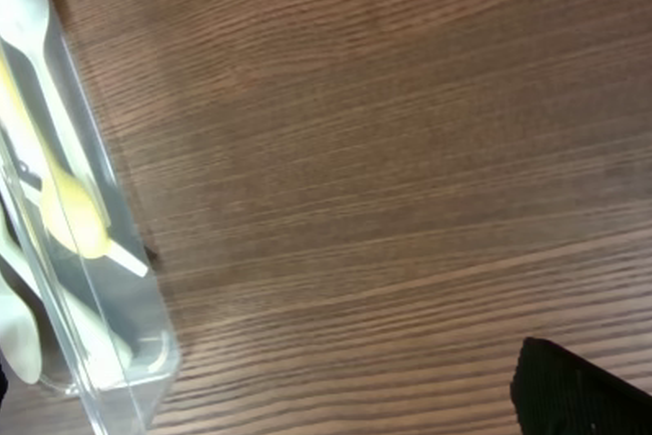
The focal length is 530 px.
the yellow spoon at (74, 224) lateral displacement from the fingertips ... left by 4.0 inches
forward reach from the jaw tips to the yellow spoon at (74, 224) ... 7.1 inches
